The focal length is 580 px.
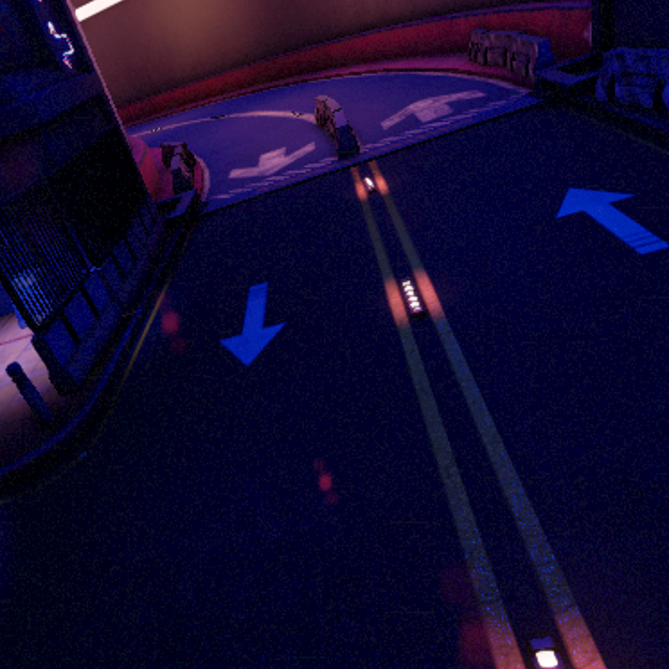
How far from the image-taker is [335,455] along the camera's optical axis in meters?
6.22

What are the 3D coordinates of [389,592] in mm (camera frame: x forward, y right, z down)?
(4565, 438, 2129)

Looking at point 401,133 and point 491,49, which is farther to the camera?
point 491,49

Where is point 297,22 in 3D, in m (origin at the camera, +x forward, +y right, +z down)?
(36.78, -2.53, -17.99)

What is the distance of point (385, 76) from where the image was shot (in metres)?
27.7

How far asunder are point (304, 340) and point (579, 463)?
4351 millimetres

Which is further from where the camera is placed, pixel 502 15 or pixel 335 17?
pixel 335 17

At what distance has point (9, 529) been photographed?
6.42 m

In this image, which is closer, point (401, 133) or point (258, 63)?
point (401, 133)

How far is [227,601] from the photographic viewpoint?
4.81 m

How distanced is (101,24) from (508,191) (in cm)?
4550

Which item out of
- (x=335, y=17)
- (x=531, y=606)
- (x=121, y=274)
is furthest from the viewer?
(x=335, y=17)

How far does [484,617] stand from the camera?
4.22 m

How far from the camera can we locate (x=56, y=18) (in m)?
15.1

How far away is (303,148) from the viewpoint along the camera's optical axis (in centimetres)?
2025

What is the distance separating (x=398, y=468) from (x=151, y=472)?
3.06 m

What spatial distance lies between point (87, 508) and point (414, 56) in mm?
27520

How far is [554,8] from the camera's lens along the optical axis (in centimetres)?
1922

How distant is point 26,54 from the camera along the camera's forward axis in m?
12.9

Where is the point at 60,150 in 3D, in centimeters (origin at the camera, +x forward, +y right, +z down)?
(1228, -592, -388)

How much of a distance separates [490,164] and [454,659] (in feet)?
36.4

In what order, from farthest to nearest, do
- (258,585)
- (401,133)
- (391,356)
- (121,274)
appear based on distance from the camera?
1. (401,133)
2. (121,274)
3. (391,356)
4. (258,585)

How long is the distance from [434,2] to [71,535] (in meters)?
27.6
